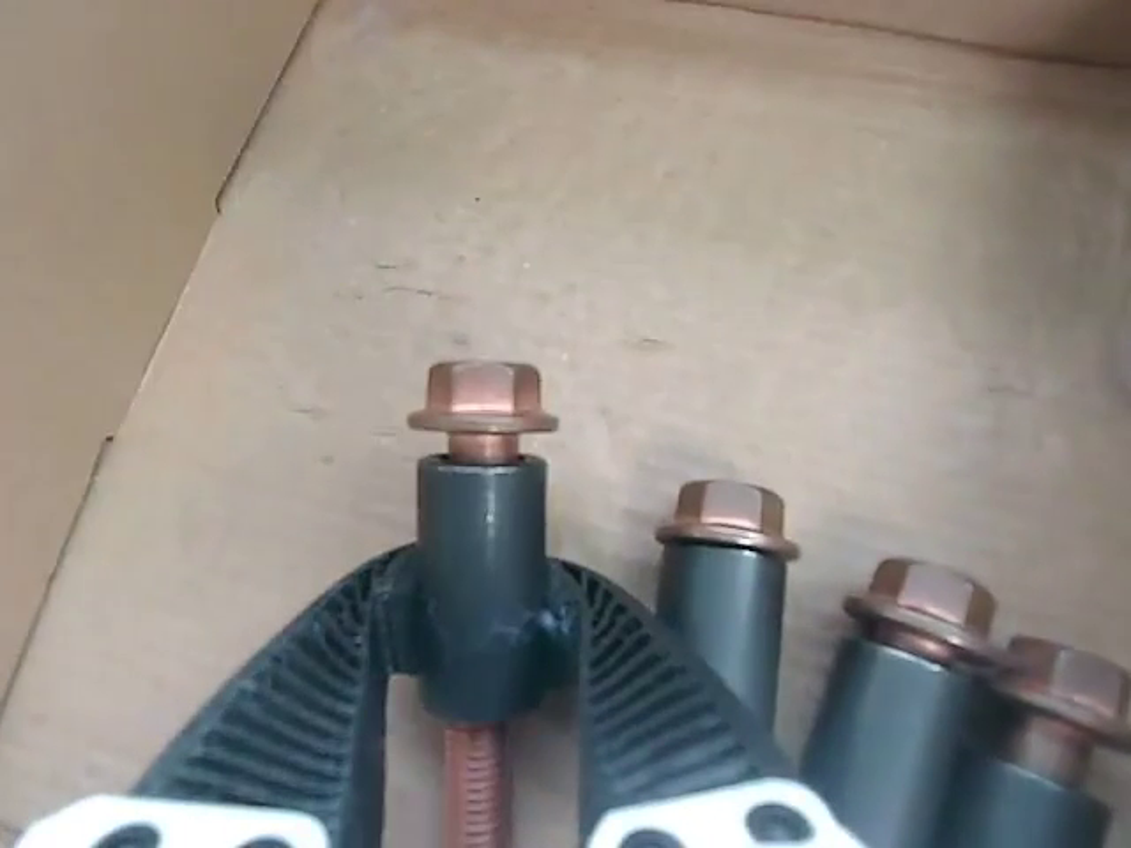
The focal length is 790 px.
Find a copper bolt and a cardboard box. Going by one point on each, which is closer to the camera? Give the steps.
Copper bolt: pixel (1073, 693), depth ≈ 10.8 cm
Cardboard box: pixel (806, 257), depth ≈ 15.4 cm
Compare the depths: 10.8 < 15.4
Closer to the camera: copper bolt
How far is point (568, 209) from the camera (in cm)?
16.6
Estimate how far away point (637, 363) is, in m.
0.154
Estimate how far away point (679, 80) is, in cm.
17.0
